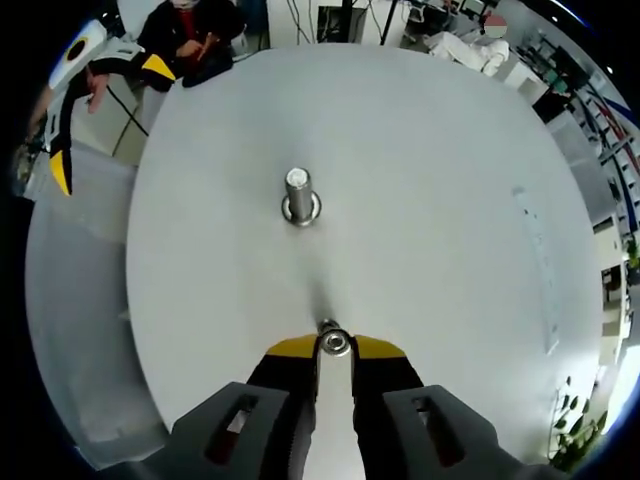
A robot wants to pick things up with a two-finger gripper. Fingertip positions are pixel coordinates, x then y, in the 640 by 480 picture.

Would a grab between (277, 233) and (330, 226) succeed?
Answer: No

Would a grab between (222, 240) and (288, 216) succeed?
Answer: No

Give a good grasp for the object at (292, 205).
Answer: [[274, 200], [324, 194]]

